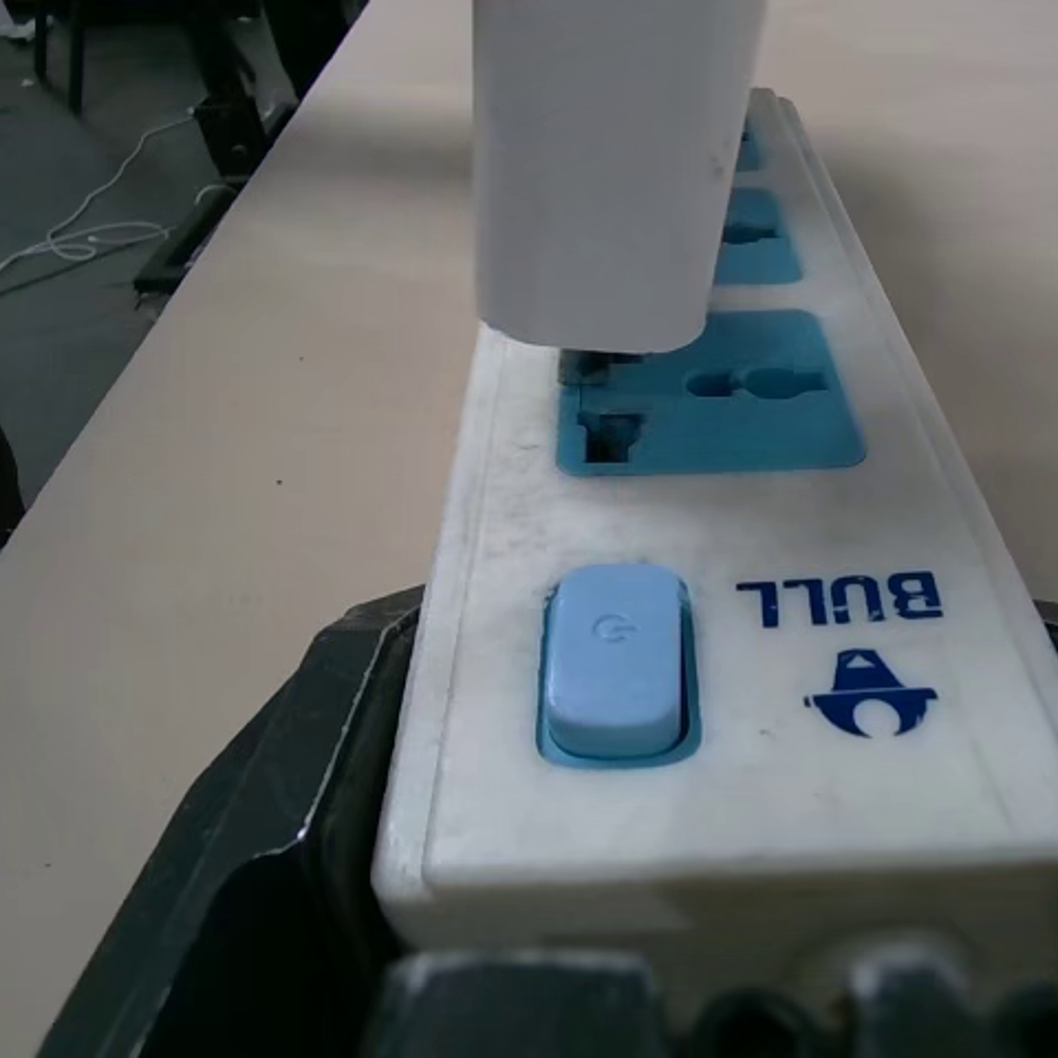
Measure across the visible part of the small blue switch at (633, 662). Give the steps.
Actual size: about 1.1 cm
Endpoints: (545, 662), (682, 662)
Apparent size = 682 - 545 = 137 px
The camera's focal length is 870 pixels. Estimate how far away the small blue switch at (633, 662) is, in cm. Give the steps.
Distance from the camera = focal length * actual size / apparent size = 870 * 1.1 / 137 = 7.0 cm
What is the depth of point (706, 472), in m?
0.086
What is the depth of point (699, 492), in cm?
8.4
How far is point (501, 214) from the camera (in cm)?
7.5
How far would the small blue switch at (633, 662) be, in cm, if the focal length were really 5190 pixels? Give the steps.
Distance from the camera = focal length * actual size / apparent size = 5190 * 1.1 / 137 = 41.7 cm
